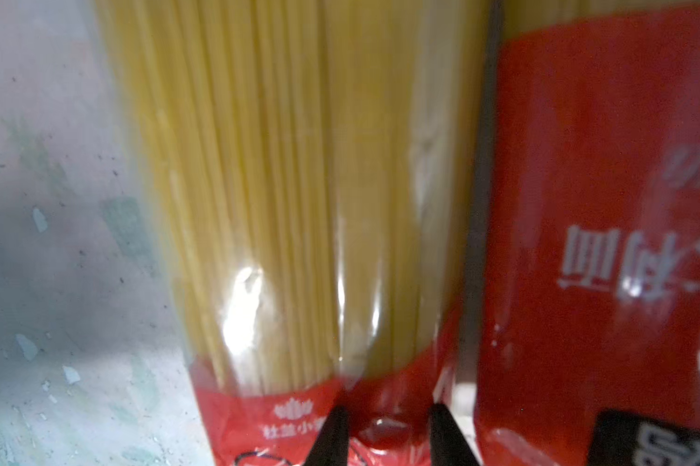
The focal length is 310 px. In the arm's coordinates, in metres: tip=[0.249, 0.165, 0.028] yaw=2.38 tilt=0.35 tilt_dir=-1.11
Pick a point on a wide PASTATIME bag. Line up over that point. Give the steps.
Wide PASTATIME bag: pixel (297, 64)
Going straight down, the gripper lands at: (381, 415)
Error right in the image: about -0.016 m
Error up in the image: about 0.088 m
Image right, in the arm's axes = (cos(yaw), sin(yaw)) = (cos(2.38), sin(2.38)) = (-0.724, 0.690)
Image up, in the arm's axes = (-sin(yaw), cos(yaw)) = (-0.690, -0.724)
Move = error right * image right + error up * image up = -0.016 * (-0.724, 0.690) + 0.088 * (-0.690, -0.724) = (-0.049, -0.075) m
Target = tip + move = (0.249, 0.165) + (-0.049, -0.075) = (0.200, 0.090) m
Length of the move = sqrt((-0.049)^2 + (-0.075)^2) = 0.090 m
Lined up already (within 0.02 m)? 0.090 >= 0.02, so no
